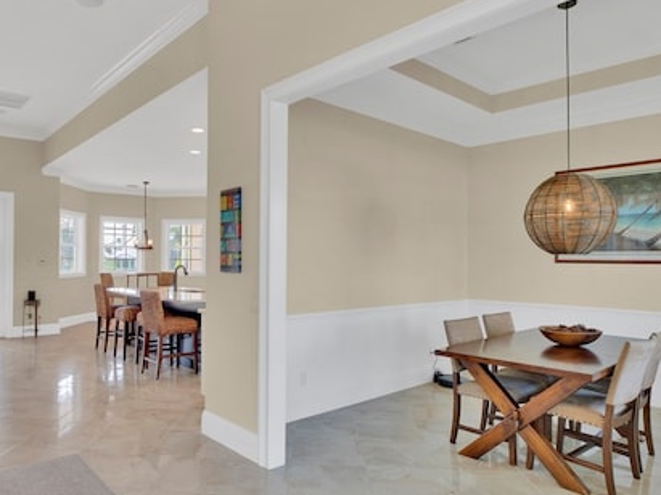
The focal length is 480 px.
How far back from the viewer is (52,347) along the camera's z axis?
6150mm

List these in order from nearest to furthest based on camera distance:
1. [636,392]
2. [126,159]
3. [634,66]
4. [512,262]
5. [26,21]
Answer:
1. [636,392]
2. [26,21]
3. [634,66]
4. [512,262]
5. [126,159]

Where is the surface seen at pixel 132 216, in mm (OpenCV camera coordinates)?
(-4427, -701, 10069)

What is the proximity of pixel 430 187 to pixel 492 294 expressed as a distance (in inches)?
56.4

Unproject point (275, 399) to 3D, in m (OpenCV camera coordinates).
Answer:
(-0.36, 0.97, 2.99)

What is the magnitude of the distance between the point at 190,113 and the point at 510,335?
11.7ft

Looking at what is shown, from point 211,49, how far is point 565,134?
3624 mm

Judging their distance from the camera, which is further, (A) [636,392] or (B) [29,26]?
(B) [29,26]

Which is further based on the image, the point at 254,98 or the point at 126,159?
the point at 126,159

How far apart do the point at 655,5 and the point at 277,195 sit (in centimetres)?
293

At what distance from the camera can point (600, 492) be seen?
2.95 meters

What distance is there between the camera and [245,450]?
3.05 metres

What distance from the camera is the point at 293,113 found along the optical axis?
3851 mm

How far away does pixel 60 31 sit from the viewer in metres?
3.78

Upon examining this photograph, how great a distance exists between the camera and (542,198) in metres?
3.49

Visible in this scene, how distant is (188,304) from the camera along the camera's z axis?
5.35 metres

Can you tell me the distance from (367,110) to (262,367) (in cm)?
261

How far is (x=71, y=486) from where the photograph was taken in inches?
97.6

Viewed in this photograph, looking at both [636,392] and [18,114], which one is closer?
[636,392]

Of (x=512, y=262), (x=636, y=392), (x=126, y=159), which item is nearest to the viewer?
(x=636, y=392)

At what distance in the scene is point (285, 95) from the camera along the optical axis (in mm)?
2934

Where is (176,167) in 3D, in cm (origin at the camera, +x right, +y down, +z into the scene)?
(-257, -131, 758)

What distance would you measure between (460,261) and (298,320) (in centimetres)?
254
